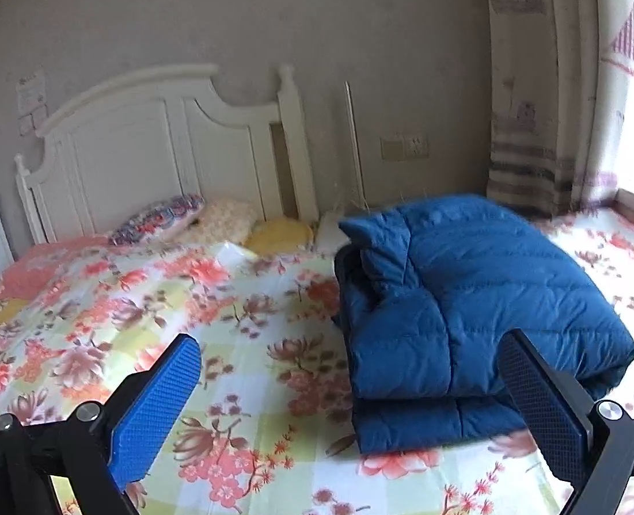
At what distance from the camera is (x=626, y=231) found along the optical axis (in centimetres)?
47.8

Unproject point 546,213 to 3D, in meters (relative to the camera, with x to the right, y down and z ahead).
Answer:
(0.669, -0.123, 0.880)

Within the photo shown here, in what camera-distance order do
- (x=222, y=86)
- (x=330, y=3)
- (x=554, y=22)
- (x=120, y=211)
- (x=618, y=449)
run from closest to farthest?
1. (x=618, y=449)
2. (x=554, y=22)
3. (x=330, y=3)
4. (x=222, y=86)
5. (x=120, y=211)

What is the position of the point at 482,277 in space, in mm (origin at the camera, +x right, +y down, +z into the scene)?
(112, 15, 223)

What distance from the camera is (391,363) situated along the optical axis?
0.192 m

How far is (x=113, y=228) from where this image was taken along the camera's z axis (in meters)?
1.460

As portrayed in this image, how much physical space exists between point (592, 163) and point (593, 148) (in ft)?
0.096

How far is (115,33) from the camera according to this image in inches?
44.71

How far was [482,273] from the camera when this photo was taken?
0.227m

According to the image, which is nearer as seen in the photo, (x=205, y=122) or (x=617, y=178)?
(x=617, y=178)

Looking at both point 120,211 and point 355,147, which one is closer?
point 355,147

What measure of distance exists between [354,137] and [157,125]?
0.785 meters

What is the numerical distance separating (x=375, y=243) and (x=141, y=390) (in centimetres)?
23.0

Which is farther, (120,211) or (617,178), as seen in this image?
(120,211)

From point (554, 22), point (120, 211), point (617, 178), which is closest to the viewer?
point (617, 178)

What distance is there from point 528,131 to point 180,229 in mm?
1110

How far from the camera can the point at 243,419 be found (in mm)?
311

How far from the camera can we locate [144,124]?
125.4 cm

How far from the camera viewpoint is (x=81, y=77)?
1227 mm

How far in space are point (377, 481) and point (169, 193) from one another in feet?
4.515

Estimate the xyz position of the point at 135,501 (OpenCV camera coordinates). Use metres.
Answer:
(-0.161, 0.211, 0.223)

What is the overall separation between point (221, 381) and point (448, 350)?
0.264m

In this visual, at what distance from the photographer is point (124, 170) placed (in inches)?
52.95
